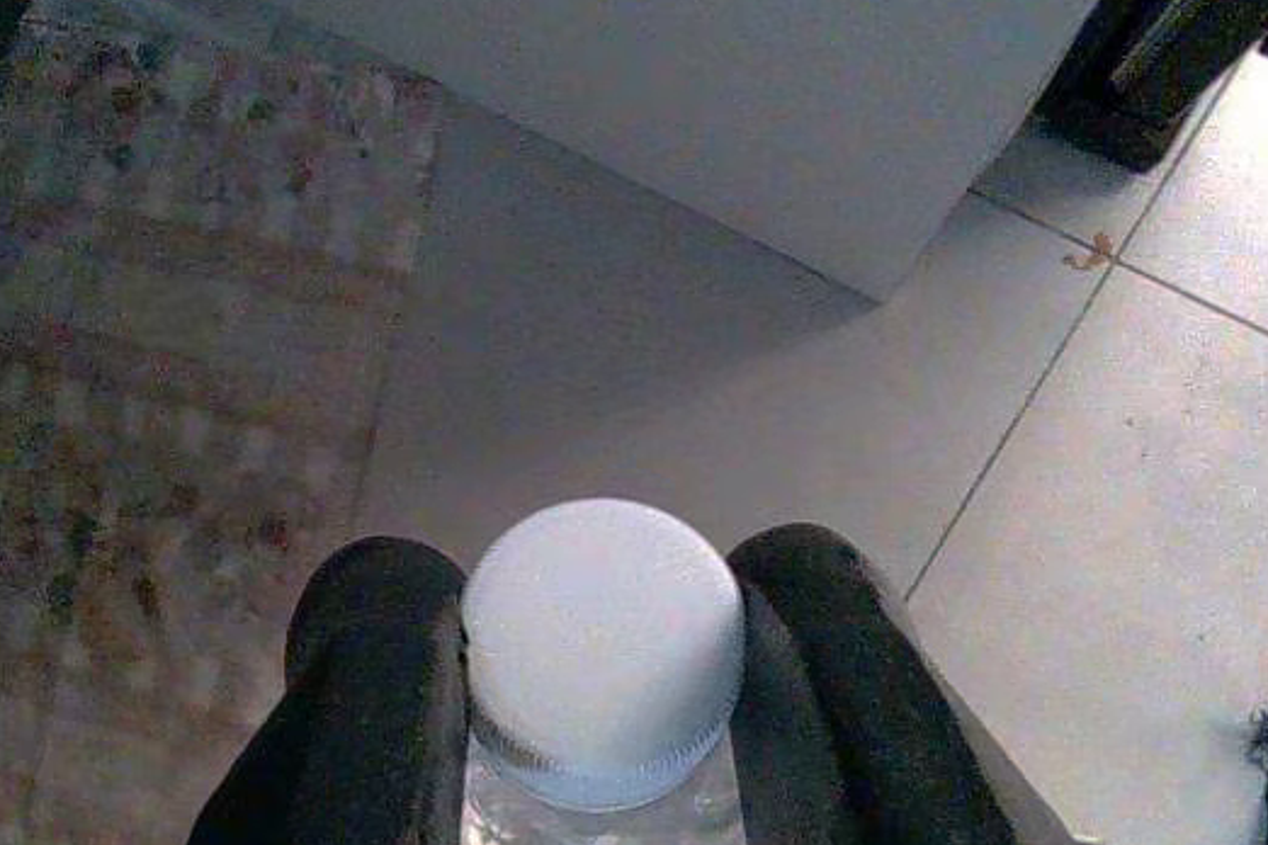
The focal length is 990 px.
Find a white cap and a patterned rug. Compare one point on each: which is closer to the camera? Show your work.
White cap: pixel (603, 608), depth ≈ 9.0 cm
Patterned rug: pixel (149, 297), depth ≈ 70.7 cm
Comparison: 9.0 < 70.7
Answer: white cap
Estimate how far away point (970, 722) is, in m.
0.068
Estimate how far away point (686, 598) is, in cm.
9.0
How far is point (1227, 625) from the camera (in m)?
0.579
